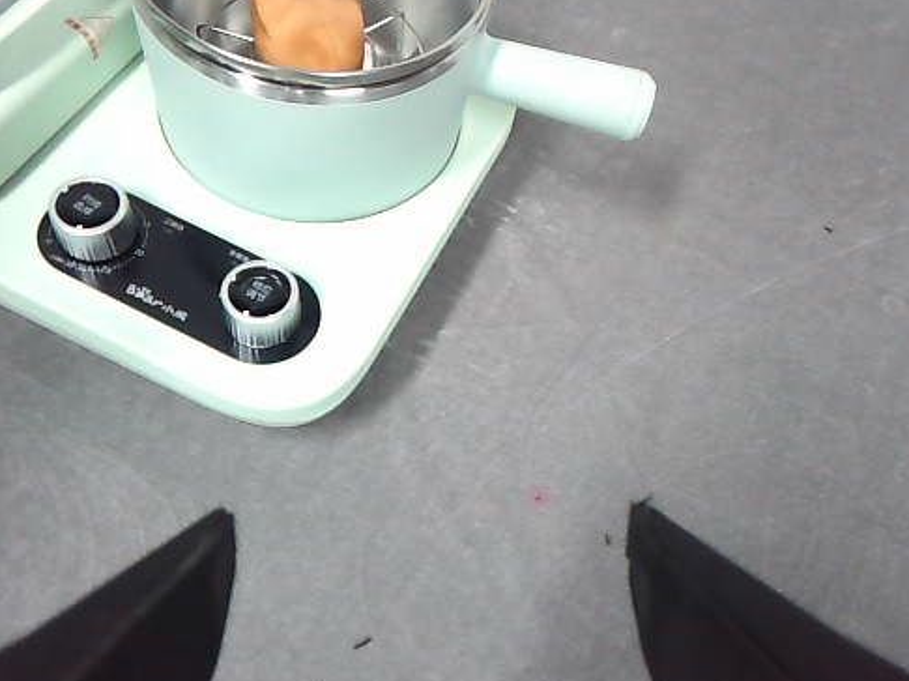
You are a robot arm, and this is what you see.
In Hebrew reading order, which of the orange-brown potato or the pot handle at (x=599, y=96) would be read last?
A) the pot handle
B) the orange-brown potato
=> B) the orange-brown potato
A person facing toward the camera: which side of the pot handle is the orange-brown potato on for them, left or right?
A) right
B) left
=> A) right
